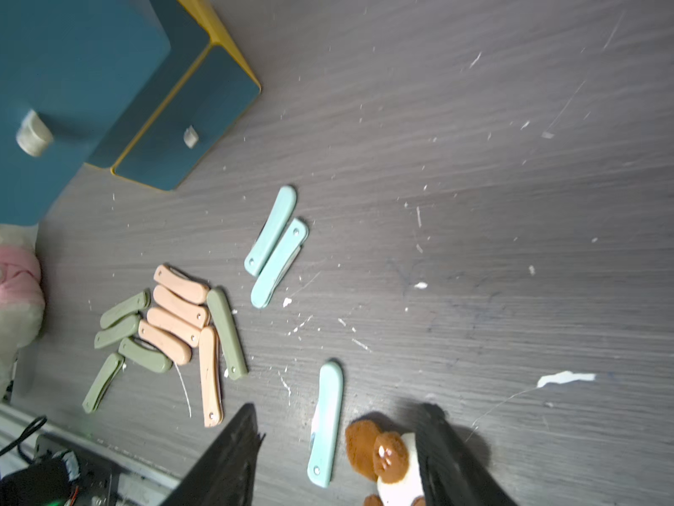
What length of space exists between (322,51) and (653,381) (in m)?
0.39

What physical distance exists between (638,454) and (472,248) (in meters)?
0.15

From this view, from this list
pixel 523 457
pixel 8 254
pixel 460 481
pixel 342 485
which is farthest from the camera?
pixel 8 254

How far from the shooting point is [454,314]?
0.23m

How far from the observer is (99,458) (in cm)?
38.4

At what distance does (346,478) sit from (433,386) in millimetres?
111

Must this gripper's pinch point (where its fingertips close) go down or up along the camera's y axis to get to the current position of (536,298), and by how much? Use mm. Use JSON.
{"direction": "up", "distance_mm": 20}

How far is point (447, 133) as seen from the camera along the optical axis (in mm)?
247

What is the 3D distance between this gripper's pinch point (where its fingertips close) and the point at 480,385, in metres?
0.16

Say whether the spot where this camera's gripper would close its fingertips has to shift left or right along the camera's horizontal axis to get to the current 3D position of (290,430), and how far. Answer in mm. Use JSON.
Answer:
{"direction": "left", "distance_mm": 48}

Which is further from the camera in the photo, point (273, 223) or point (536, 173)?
point (273, 223)

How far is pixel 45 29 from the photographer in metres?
0.15

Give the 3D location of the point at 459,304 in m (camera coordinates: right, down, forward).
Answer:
(0.099, 0.039, 0.224)

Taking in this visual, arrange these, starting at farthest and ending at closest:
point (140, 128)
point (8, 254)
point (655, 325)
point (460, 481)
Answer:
point (8, 254), point (140, 128), point (655, 325), point (460, 481)

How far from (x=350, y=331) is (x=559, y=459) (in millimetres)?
169

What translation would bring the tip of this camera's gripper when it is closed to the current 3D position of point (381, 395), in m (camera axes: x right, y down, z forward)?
(0.036, 0.063, 0.147)

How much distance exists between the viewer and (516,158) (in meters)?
0.22

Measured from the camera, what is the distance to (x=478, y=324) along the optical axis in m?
0.22

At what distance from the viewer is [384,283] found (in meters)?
0.25

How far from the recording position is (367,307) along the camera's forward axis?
0.26m

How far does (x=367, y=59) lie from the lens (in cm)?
29.3

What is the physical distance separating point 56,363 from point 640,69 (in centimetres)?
78.9

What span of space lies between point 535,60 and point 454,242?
0.15 m

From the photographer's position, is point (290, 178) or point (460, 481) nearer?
point (460, 481)

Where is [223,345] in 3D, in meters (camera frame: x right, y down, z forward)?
(-0.126, 0.096, 0.317)

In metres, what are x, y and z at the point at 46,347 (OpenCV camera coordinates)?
(-0.499, 0.152, 0.497)
